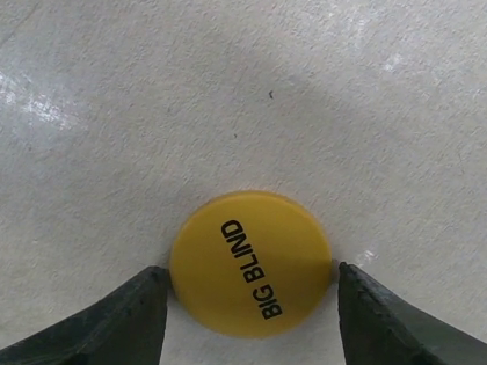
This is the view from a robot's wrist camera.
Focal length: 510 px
> What's the z-distance of the desk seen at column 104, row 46 from the camera?
129 mm.
> What's the as-the-crow-flies distance from the desk to the yellow Big Blind button seen at column 252, row 255?
69 mm.
> What's the actual width across the yellow Big Blind button?
47 mm.
